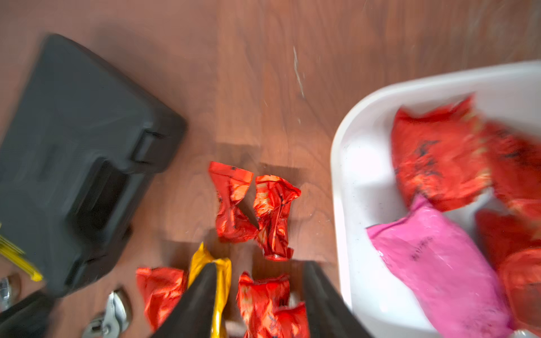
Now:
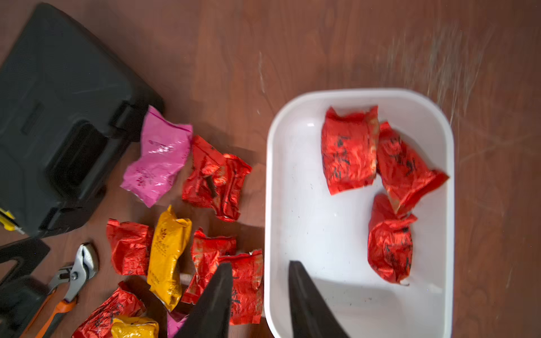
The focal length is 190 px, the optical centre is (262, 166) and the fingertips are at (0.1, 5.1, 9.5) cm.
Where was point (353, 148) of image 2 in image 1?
[446, 154]
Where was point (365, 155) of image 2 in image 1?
[468, 162]
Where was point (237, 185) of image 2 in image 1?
[282, 212]
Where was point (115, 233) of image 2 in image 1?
[147, 283]
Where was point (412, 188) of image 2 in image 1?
out of view
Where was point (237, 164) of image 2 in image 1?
[282, 187]
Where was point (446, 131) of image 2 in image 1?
out of view
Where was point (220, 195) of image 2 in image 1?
[266, 228]
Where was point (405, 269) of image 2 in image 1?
out of view
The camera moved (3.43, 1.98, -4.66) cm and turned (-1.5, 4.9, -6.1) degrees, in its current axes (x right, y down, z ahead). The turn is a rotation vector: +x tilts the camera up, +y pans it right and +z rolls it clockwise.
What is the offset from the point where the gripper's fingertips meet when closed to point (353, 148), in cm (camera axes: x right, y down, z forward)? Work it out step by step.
Match in image 1: (446, 154)
Lens distortion: small
Corrected for the turn = (446, 154) rotated by (1.5, -4.9, 6.1) degrees = (417, 167)
Disparity in x = 417 - 353 = 64 px
Pixels from centre = 417 - 262 = 155 px
Depth = (focal length * move right - pixels from centre * move ahead) / disparity = (190 * 3.43 - 155 * (-4.66)) / 64 = (651.7 - (-722.3)) / 64 = 1374 / 64 = 21.5 cm
Right of the camera = (x - centre x) * depth / focal length = (353 - 262) * 21.5 / 190 = 10.3 cm
Down from the camera = (y - centre y) * depth / focal length = (148 - 166) * 21.5 / 190 = -2.0 cm
Offset = (right, down, depth) - fingertips = (10.3, -2.0, 21.5) - (0.1, 5.1, 9.5) = (10.2, -7.1, 12.0) cm
Between the fingers? no
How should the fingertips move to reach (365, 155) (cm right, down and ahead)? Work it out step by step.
Match in image 1: (468, 162)
Lens distortion: small
Corrected for the turn = (468, 162) rotated by (1.5, -4.9, 6.1) degrees = (435, 177)
Disparity in x = 435 - 365 = 70 px
Pixels from centre = 435 - 262 = 173 px
Depth = (focal length * move right - pixels from centre * move ahead) / disparity = (190 * 3.43 - 173 * (-4.66)) / 70 = (651.7 - (-806.18)) / 70 = 1457.88 / 70 = 20.8 cm
Right of the camera = (x - centre x) * depth / focal length = (365 - 262) * 20.8 / 190 = 11.3 cm
Down from the camera = (y - centre y) * depth / focal length = (155 - 166) * 20.8 / 190 = -1.2 cm
Offset = (right, down, depth) - fingertips = (11.3, -1.2, 20.8) - (0.1, 5.1, 9.5) = (11.2, -6.3, 11.3) cm
Between the fingers? no
